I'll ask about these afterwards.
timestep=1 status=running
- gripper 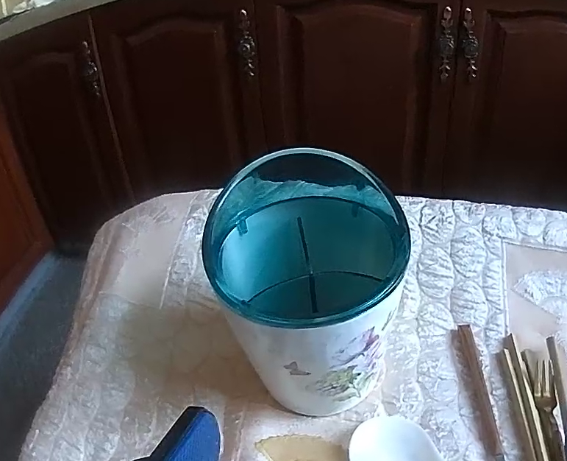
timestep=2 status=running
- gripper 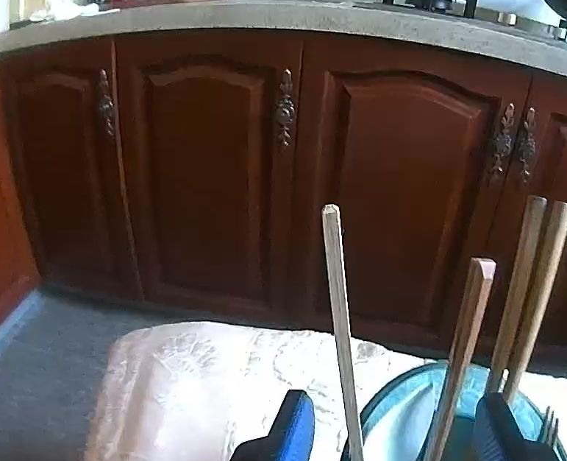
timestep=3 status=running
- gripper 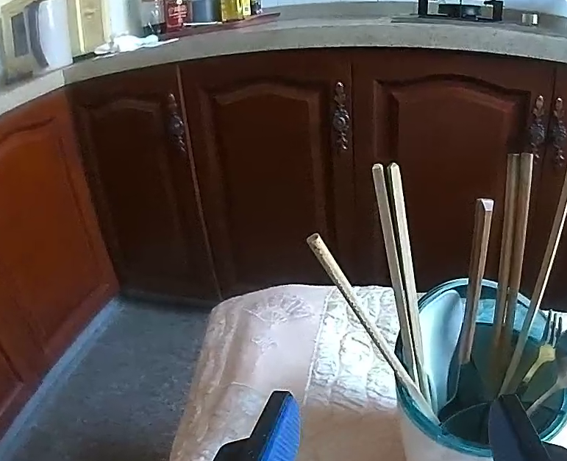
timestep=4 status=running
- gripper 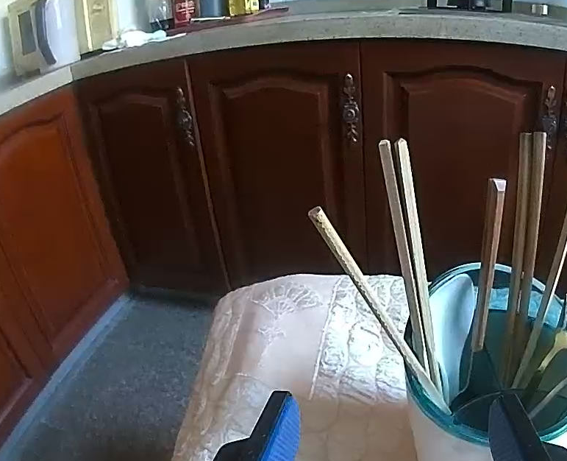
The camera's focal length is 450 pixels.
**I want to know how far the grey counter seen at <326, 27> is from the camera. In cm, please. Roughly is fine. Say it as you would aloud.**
Eighty-three centimetres.

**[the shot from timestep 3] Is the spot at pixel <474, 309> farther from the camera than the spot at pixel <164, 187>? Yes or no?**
No.

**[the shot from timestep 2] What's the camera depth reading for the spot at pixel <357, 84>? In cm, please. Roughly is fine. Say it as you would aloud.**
Seventy-seven centimetres.

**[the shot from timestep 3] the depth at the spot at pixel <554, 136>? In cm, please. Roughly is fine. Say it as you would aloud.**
Seventy-seven centimetres.

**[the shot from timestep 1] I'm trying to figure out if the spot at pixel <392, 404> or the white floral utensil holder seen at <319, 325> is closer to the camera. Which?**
The white floral utensil holder seen at <319, 325>.

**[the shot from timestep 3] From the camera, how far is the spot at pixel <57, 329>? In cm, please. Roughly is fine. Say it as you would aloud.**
One hundred eighteen centimetres.

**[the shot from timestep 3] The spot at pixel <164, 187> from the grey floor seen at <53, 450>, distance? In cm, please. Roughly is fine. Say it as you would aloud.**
Seventy-four centimetres.

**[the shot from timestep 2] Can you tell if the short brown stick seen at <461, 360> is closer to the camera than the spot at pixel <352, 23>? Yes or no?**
Yes.

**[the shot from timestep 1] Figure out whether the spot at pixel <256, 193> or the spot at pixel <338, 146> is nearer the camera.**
The spot at pixel <256, 193>.

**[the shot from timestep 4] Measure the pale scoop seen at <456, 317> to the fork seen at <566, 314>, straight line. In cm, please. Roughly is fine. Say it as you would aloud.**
Seven centimetres.

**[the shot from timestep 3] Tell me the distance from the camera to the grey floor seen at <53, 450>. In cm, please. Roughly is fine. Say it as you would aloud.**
Ninety-seven centimetres.

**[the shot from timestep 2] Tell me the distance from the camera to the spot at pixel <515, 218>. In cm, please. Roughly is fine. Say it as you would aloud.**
Seventy-nine centimetres.

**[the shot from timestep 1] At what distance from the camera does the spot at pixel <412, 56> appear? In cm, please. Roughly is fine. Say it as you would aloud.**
Eighty-three centimetres.

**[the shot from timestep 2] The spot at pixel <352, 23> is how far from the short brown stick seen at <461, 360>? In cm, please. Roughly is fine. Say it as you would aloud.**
Sixty-six centimetres.

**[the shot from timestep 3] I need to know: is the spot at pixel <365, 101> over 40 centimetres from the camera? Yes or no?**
Yes.

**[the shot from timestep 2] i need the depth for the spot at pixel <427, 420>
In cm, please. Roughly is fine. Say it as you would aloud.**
Twenty centimetres.

